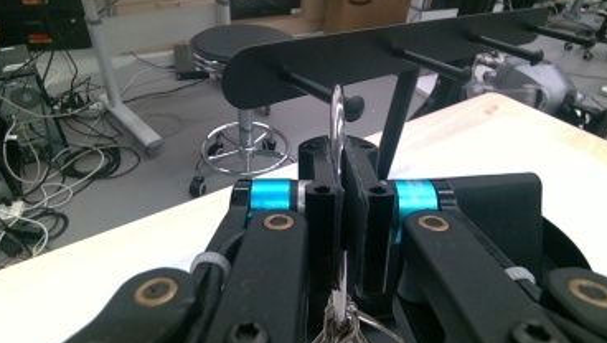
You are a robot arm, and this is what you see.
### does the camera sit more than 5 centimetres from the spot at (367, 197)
yes

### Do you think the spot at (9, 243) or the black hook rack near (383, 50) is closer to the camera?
the black hook rack near (383, 50)

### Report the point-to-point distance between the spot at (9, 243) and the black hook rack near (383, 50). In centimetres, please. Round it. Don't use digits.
one hundred twenty-nine centimetres

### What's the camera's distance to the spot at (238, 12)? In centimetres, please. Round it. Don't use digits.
two hundred forty-six centimetres

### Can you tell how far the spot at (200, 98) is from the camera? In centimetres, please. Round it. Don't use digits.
one hundred eighty-four centimetres

